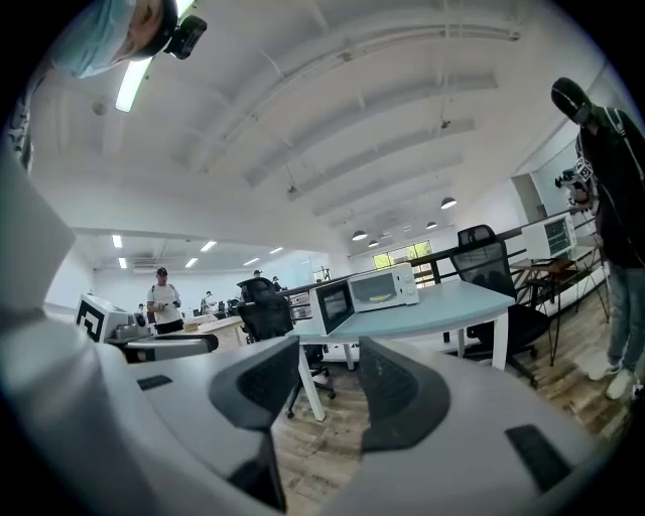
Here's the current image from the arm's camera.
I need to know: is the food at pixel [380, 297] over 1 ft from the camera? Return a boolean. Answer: True
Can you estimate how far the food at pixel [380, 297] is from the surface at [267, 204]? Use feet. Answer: 12.7 ft
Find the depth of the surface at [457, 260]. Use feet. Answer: 3.5 ft
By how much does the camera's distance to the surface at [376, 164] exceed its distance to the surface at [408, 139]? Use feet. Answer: 2.5 ft
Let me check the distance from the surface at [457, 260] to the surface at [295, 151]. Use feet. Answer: 10.5 ft
